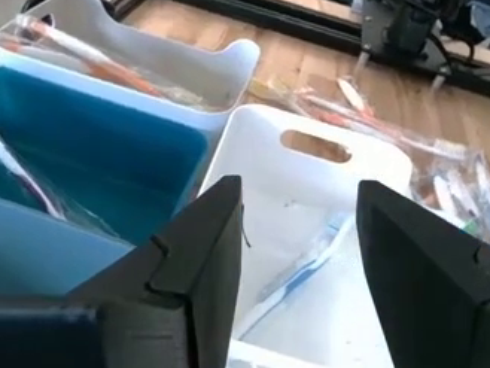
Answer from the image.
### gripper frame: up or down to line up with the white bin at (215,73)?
Move down.

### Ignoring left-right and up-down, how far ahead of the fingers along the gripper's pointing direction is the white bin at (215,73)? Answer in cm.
Approx. 36.3 cm.

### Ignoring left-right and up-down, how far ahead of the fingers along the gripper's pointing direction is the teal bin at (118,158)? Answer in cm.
Approx. 25.0 cm.

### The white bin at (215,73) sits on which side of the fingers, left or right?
Left, no doubt.

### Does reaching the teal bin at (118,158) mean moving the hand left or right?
Left, judging by the image.

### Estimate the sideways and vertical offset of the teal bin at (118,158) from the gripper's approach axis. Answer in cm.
It's 12.1 cm to the left and 9.9 cm down.

